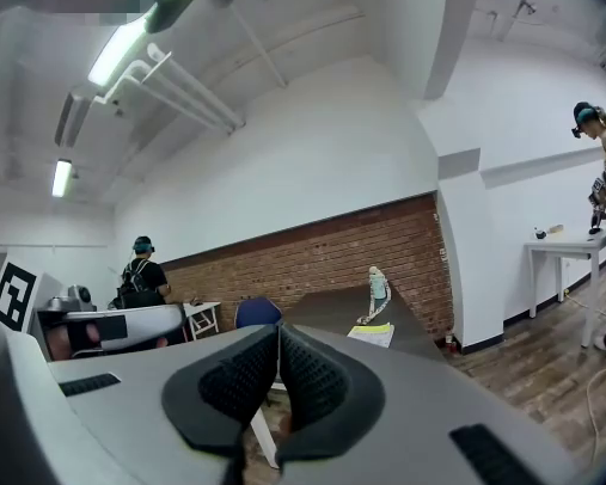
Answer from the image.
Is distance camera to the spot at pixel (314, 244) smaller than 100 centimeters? no
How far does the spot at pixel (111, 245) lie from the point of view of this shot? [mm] 3160 millimeters
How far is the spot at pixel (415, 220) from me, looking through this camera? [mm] 1666 millimeters
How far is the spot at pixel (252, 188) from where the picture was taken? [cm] 198.1 centimeters
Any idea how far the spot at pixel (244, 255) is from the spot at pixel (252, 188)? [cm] 85.3 centimeters
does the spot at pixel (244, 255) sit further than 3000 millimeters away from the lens no
